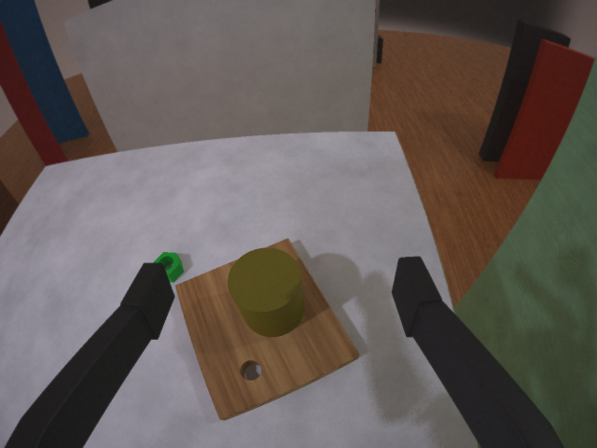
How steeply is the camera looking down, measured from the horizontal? 50 deg
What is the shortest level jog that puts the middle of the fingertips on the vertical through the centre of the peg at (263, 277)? 0.047 meters
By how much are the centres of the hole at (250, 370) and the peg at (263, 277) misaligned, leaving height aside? 0.054 meters
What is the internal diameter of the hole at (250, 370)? 0.016 meters
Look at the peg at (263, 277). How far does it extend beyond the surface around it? 0.048 meters
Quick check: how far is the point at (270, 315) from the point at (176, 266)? 0.125 meters
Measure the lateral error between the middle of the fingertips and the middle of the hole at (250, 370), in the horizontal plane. 0.036 meters
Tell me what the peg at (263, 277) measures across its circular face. 0.050 meters
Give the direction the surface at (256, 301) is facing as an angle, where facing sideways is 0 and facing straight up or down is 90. 90 deg
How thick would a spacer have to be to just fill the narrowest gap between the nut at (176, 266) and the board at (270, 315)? 0.013 meters
